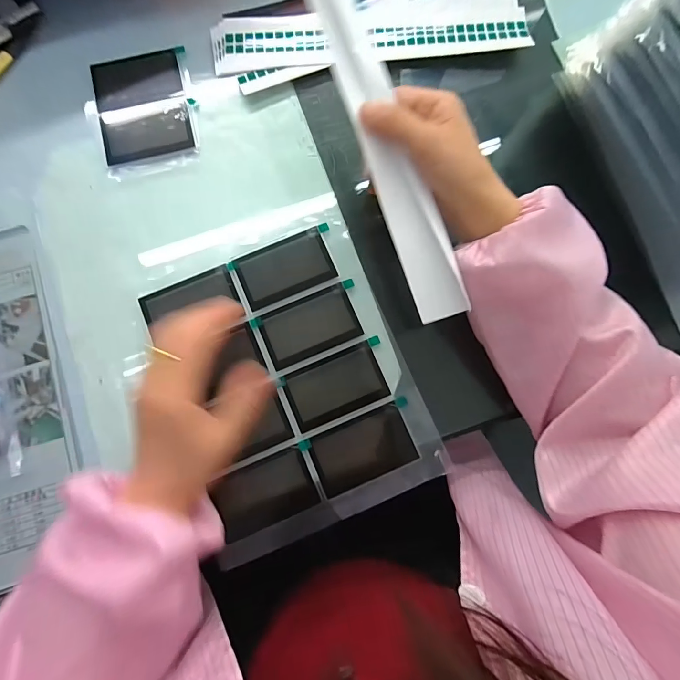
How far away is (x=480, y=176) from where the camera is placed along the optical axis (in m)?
0.25

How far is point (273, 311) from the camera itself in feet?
1.08

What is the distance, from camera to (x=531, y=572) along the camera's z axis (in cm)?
25.4

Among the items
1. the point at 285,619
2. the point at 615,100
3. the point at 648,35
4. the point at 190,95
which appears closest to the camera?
the point at 648,35

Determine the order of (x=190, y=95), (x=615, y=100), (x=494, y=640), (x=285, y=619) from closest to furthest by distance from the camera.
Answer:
(x=494, y=640) < (x=615, y=100) < (x=190, y=95) < (x=285, y=619)

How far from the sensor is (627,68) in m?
0.29

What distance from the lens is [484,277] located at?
264 mm

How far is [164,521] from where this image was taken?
0.23m

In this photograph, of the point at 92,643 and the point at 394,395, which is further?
the point at 394,395

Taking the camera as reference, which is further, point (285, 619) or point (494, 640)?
point (285, 619)

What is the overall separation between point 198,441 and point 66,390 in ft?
0.54

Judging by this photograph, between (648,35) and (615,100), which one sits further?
(615,100)

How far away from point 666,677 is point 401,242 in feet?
0.90

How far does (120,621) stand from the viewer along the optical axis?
0.22 meters

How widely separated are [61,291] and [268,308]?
191mm

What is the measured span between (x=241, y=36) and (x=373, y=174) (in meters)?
0.23

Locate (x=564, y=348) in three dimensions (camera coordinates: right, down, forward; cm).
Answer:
(15.5, 0.4, 27.2)

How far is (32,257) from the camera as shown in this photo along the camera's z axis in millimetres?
320

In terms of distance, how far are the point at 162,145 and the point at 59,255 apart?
0.14m

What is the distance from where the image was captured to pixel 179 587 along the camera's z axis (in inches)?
9.70

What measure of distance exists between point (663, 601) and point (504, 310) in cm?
17.8

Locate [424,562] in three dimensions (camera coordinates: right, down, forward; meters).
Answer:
(0.085, 0.227, 0.410)

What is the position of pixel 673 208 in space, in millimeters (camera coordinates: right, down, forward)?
(259, -106, 302)
